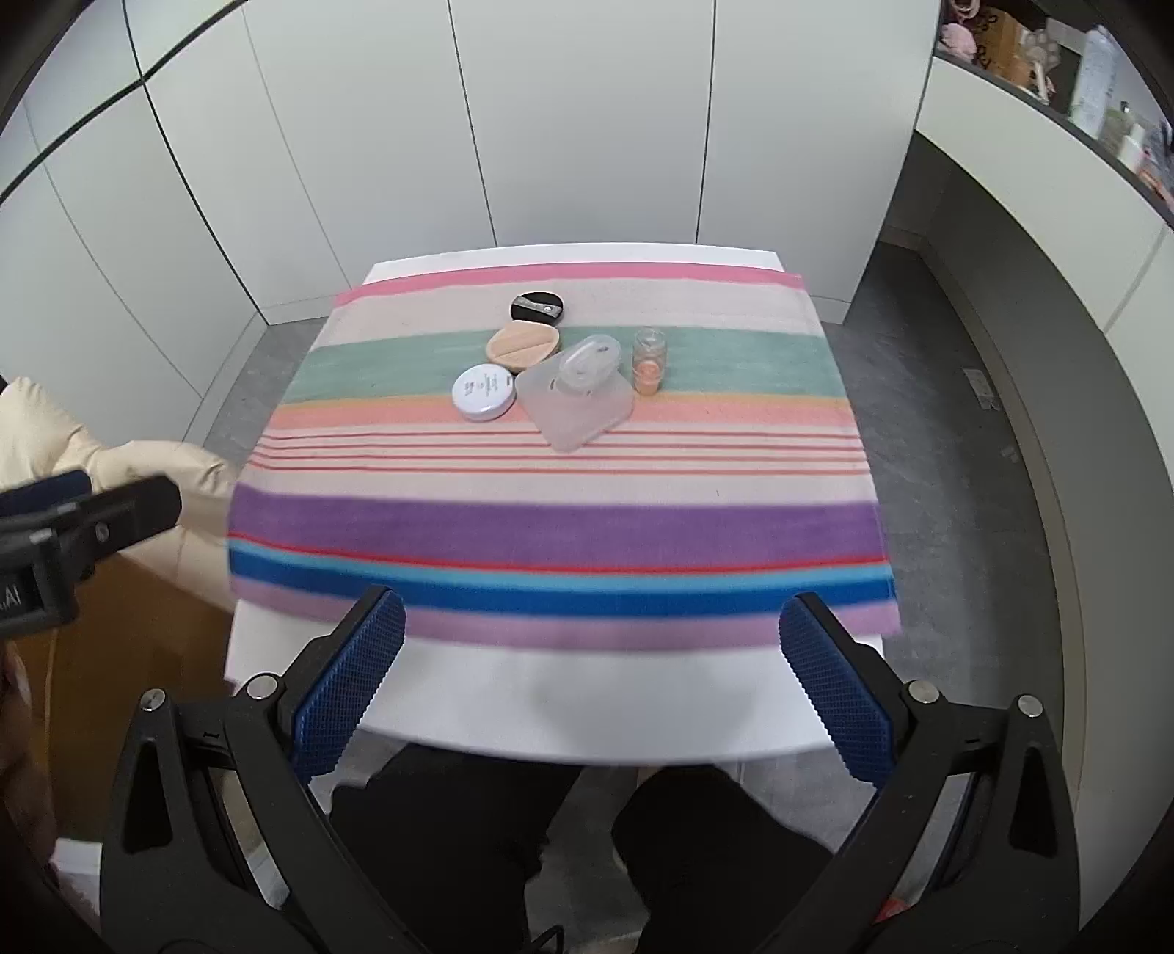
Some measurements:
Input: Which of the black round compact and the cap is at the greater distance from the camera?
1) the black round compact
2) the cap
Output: 1) the black round compact
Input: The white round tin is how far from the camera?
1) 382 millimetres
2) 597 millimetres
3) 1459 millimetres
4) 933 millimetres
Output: 1) 382 millimetres
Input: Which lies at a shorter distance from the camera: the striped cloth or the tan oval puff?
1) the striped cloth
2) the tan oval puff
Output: 1) the striped cloth
